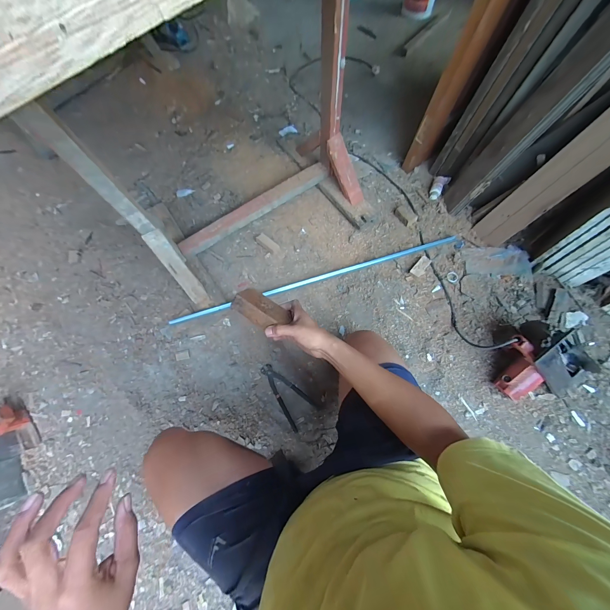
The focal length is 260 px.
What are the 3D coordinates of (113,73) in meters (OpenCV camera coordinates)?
(-0.995, -1.198, 1.363)

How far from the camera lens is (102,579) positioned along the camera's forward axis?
0.26 meters

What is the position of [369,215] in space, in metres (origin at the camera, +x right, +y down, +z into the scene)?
(0.245, -0.343, 1.004)

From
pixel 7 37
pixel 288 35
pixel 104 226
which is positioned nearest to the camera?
pixel 7 37

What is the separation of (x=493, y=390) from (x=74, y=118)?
215.8cm

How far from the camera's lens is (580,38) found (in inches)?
24.12

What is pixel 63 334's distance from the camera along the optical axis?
3.089ft

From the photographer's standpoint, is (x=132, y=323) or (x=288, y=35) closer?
(x=132, y=323)

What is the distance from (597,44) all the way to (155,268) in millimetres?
1378

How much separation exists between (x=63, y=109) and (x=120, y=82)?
0.31 metres

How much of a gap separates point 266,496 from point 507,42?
4.129ft

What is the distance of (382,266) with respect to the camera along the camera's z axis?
969mm

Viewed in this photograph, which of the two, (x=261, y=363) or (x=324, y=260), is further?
(x=324, y=260)

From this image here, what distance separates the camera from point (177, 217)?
1.09m

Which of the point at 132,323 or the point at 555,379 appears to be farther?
the point at 132,323

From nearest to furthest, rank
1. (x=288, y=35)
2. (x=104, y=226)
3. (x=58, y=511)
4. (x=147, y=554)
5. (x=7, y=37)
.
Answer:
1. (x=7, y=37)
2. (x=58, y=511)
3. (x=147, y=554)
4. (x=104, y=226)
5. (x=288, y=35)

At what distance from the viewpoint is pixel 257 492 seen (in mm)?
481

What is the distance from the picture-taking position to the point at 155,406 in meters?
0.84

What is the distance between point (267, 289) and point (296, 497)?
25.50 inches

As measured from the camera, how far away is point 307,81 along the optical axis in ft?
4.53

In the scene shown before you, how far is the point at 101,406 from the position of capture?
2.820 ft

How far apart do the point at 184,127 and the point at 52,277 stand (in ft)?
2.84

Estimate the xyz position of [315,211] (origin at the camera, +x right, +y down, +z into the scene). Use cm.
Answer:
(4.3, -38.0, 106.5)
